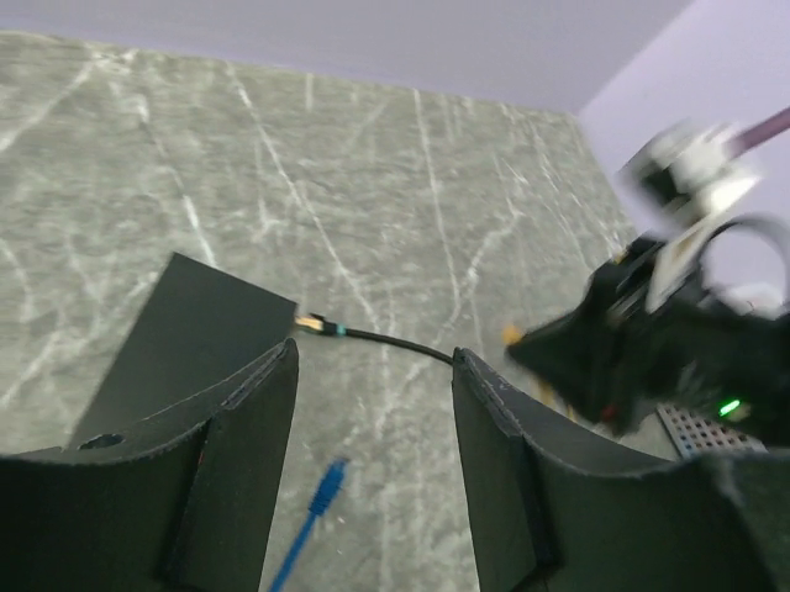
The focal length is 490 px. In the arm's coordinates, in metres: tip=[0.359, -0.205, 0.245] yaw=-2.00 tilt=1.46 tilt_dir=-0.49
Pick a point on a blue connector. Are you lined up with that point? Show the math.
Blue connector: pixel (330, 486)
Spot straight below the gripper: (224, 486)
Offset right in the picture ~ 0.062 m
Offset up in the picture ~ 0.001 m
Picture right, in the arm's axes = (cos(yaw), sin(yaw)) = (cos(-2.00), sin(-2.00)) = (-0.416, -0.909)
Picture up, in the arm's axes = (-sin(yaw), cos(yaw)) = (0.909, -0.416)
Move = offset right * picture right + offset up * picture up = 0.062 * (-0.416, -0.909) + 0.001 * (0.909, -0.416) = (-0.025, -0.057) m
New position = tip + move = (0.359, -0.205) + (-0.025, -0.057) = (0.334, -0.262) m
Length of the move = sqrt((-0.025)**2 + (-0.057)**2) = 0.062 m
Lined up (within 0.02 m)? 0.062 >= 0.02, so no
